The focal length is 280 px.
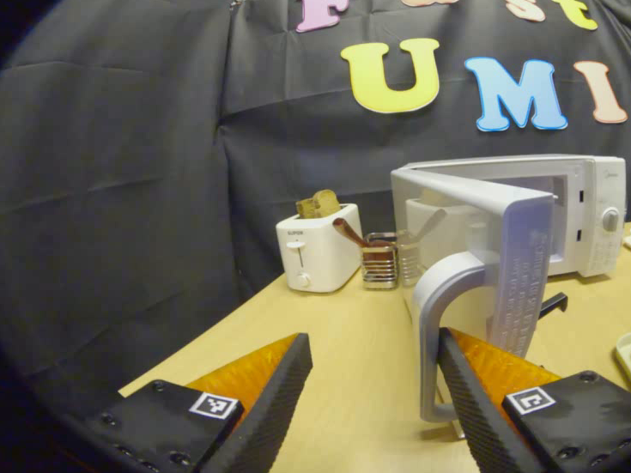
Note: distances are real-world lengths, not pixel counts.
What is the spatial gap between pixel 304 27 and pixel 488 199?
118.8 centimetres

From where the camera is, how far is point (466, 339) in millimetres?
116

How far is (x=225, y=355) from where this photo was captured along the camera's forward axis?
0.399 m

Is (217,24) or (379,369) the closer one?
(379,369)

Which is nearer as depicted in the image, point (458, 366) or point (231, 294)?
point (458, 366)

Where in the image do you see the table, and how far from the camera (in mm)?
[352,345], 396 mm

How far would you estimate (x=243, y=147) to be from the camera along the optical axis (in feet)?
3.086

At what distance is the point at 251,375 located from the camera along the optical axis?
0.104 metres

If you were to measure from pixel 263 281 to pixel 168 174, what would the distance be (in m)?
0.593

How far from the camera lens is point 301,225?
1.829 ft

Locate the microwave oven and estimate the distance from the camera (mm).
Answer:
(591, 216), 297 mm

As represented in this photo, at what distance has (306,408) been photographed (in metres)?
0.278

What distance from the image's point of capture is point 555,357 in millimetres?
220

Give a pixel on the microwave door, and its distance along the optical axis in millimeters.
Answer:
(506, 241), 95 millimeters

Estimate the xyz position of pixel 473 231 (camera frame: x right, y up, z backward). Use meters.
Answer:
(0.081, 0.002, -0.125)

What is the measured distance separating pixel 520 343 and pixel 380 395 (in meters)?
0.230

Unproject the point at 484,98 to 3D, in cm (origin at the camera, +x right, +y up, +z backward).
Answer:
(54.8, 52.4, -67.7)

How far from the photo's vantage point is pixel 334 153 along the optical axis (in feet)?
2.895

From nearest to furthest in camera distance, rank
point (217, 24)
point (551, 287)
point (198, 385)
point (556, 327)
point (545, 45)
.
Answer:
point (198, 385) → point (556, 327) → point (551, 287) → point (545, 45) → point (217, 24)

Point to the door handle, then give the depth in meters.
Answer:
[433, 328], 0.124 meters

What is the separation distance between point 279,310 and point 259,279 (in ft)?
1.901

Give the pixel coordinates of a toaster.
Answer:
[318, 246]
